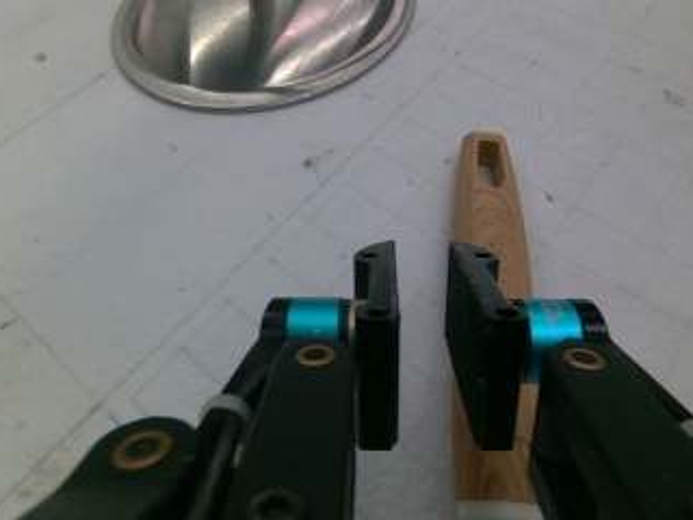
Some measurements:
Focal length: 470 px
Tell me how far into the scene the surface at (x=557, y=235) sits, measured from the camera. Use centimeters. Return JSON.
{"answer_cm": 15.3}
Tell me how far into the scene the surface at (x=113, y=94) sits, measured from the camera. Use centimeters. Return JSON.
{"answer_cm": 21.2}
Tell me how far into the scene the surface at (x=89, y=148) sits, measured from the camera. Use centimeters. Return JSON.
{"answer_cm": 19.6}
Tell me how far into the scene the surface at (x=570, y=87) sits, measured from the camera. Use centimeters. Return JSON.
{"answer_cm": 18.7}
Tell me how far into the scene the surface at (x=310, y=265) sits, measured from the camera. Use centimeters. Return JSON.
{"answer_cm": 15.7}
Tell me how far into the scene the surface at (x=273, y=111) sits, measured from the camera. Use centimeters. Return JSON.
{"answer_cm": 19.6}
